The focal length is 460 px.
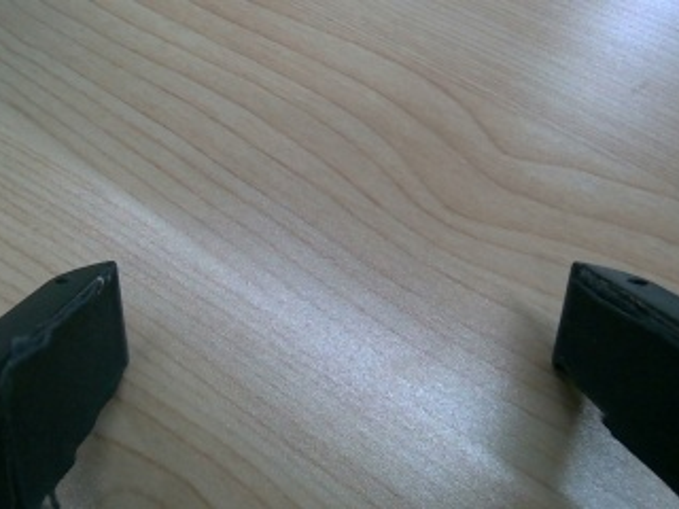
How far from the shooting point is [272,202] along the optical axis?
116 mm

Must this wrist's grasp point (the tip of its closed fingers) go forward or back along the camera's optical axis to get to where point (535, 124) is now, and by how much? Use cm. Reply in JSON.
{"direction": "forward", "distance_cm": 2.1}

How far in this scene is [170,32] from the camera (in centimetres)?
14.2

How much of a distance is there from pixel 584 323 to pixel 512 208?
4.6 cm

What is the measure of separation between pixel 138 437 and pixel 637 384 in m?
0.087

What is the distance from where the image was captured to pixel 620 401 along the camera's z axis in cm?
7.4

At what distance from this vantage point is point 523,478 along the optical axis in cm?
9.2

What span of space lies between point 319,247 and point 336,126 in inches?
1.51

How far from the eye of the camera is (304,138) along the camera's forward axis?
126 mm

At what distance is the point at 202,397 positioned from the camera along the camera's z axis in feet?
0.306

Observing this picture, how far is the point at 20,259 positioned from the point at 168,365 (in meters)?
0.047

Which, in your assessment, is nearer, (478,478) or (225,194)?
(478,478)

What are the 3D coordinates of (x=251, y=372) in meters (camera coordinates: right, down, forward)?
(-0.019, 0.025, 0.096)

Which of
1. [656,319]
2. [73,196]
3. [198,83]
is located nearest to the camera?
[656,319]

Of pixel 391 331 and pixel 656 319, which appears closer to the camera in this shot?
pixel 656 319

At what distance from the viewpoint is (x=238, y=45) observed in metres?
0.141

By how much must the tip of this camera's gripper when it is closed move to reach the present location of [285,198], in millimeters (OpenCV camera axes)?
(-13, -21, 4)

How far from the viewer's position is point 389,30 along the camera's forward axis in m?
0.148

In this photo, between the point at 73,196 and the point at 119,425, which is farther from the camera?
the point at 73,196

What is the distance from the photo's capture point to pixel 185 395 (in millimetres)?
93

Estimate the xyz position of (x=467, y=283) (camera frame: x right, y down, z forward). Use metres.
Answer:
(0.029, 0.007, 0.110)

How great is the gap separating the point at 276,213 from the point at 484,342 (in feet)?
0.186

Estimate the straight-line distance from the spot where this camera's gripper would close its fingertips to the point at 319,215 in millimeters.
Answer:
17

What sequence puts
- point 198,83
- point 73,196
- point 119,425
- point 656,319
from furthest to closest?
point 198,83 > point 73,196 > point 119,425 > point 656,319

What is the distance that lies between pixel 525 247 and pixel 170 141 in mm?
95

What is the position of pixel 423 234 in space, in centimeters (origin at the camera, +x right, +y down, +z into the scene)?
(2.0, -0.5, 11.5)

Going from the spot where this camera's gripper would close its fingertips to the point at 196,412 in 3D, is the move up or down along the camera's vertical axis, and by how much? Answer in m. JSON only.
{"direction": "down", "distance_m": 0.026}
